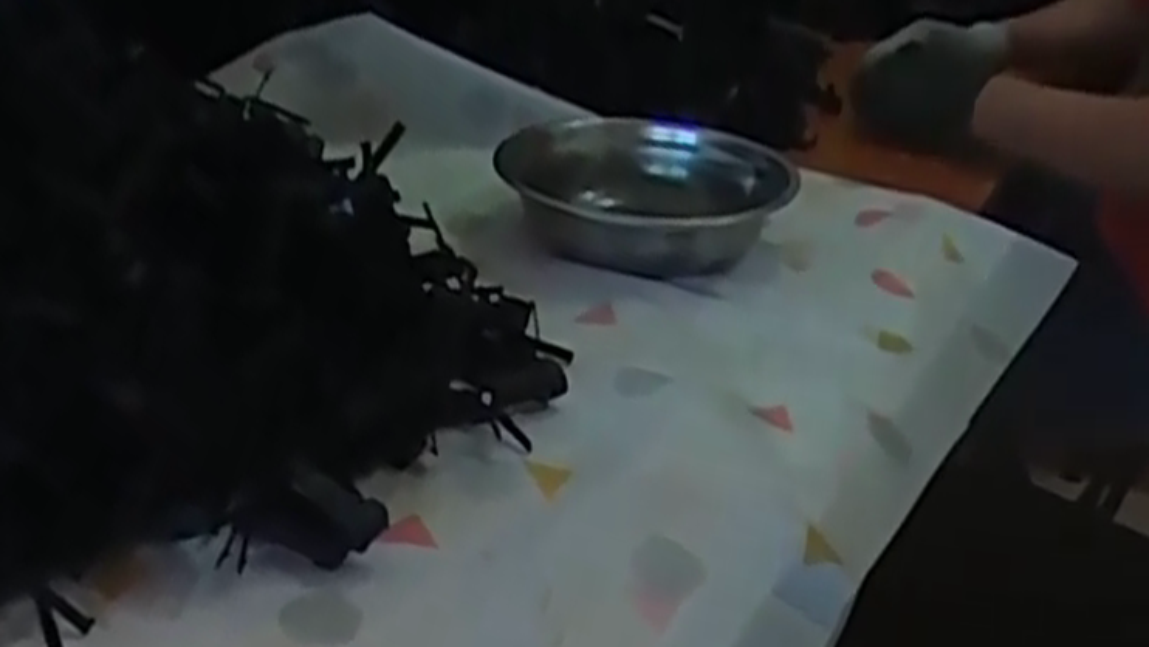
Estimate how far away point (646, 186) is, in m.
0.848
